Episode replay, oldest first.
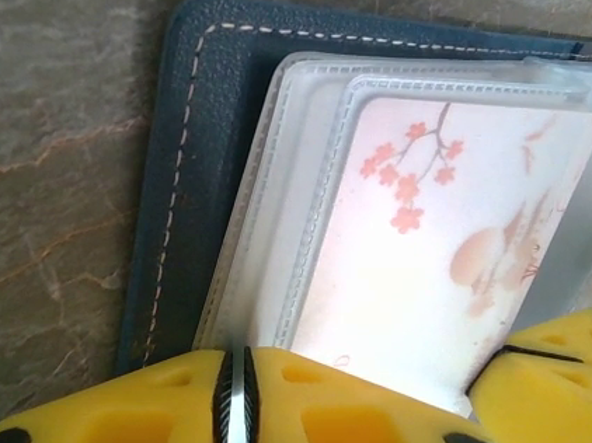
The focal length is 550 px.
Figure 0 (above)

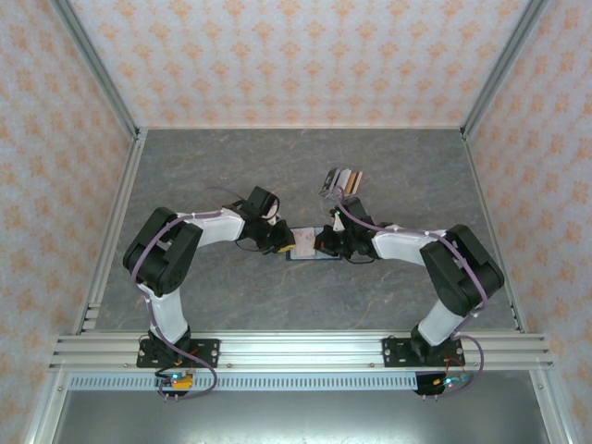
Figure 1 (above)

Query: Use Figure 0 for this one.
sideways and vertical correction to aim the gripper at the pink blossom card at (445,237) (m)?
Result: 0.038 m right and 0.017 m up, then it's aligned.
